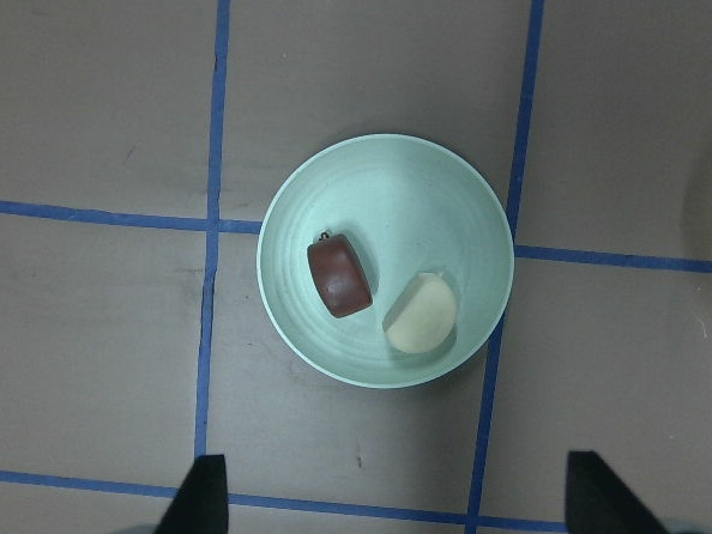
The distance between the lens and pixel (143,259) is 0.460 meters.
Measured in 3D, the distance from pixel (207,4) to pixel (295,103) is 0.102 meters.
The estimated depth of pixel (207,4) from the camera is 0.432 meters.
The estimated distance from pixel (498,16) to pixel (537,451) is 0.361 meters.
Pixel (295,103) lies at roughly 0.441 meters from the camera.
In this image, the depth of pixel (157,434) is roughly 0.481 meters.
